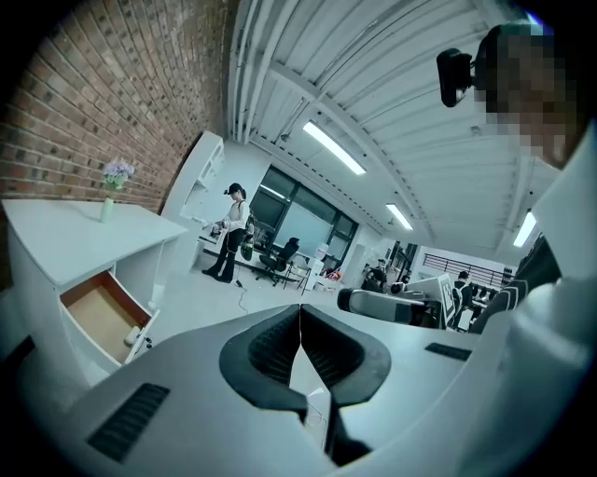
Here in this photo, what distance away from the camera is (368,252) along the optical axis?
4697 millimetres

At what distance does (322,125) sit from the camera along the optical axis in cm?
209.2

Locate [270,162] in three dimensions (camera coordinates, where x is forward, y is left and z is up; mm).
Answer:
(3387, 731, 1935)

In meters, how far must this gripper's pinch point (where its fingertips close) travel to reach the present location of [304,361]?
1.714

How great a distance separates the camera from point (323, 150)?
2.818m

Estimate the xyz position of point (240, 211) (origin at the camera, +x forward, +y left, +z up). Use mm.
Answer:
(2056, 905, 395)

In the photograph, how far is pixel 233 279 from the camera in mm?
2490

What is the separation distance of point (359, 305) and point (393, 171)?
301.9 cm

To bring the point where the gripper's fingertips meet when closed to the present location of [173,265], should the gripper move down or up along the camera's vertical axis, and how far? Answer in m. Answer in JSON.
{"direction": "down", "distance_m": 0.376}

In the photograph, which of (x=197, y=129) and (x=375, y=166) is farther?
(x=375, y=166)

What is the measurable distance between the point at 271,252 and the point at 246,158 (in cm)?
259.6

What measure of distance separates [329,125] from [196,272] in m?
3.347

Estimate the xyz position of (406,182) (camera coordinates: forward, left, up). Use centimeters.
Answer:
(244.4, -225.8, 115.3)

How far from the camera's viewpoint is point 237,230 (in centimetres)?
206.7

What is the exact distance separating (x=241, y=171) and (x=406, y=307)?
3741 millimetres

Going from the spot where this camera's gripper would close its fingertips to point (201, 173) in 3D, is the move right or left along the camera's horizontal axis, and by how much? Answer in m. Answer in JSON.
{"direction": "left", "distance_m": 1.388}

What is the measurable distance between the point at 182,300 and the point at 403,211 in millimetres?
5054

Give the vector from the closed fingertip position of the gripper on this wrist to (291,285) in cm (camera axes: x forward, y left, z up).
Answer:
(352.5, 21.0, -125.7)

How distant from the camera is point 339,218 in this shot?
4.898m

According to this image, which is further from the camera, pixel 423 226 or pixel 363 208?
pixel 363 208

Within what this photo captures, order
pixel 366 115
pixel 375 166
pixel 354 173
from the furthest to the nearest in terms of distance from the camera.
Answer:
pixel 354 173
pixel 375 166
pixel 366 115

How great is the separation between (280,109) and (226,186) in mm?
2040

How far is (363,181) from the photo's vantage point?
3.216 metres

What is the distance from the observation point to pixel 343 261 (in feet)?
16.753

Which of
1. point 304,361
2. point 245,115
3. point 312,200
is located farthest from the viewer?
point 312,200

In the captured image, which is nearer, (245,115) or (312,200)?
(245,115)

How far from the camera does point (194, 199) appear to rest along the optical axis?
2.253 meters
